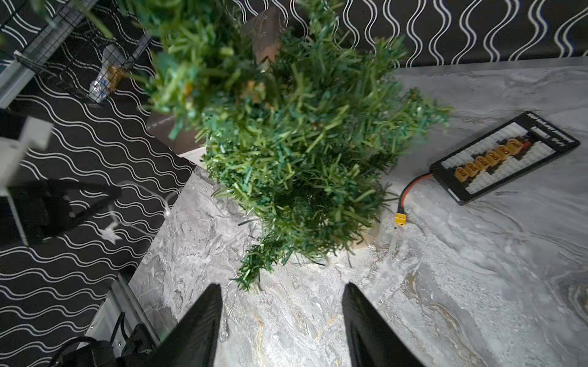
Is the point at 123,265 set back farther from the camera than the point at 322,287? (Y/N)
Y
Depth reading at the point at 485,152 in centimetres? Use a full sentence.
In camera coordinates, the point at 485,152 has a depth of 30.0 cm.
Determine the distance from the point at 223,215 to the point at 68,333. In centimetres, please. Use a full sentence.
The segment joining the point at 223,215 and the point at 68,333 has a length of 53.2 cm.
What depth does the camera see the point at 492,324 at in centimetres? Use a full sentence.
The distance between the camera and the point at 492,324 comes out to 24.0 cm.
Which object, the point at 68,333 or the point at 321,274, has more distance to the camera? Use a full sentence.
From the camera's viewpoint, the farther of the point at 68,333 and the point at 321,274 is the point at 68,333.
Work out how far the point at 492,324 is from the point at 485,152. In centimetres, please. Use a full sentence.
The segment joining the point at 492,324 and the point at 485,152 has a length of 21.0 cm.
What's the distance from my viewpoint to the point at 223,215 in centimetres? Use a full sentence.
In this image, the depth of the point at 223,215 is roughly 52.3 cm.
